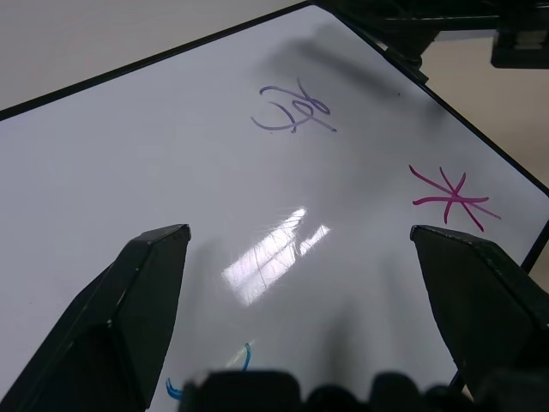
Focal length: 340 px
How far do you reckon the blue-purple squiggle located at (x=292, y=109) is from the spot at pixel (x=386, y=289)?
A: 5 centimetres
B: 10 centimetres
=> B
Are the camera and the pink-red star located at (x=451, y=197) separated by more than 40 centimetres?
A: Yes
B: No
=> B
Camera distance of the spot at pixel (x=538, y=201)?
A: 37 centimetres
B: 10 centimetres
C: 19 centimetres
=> C
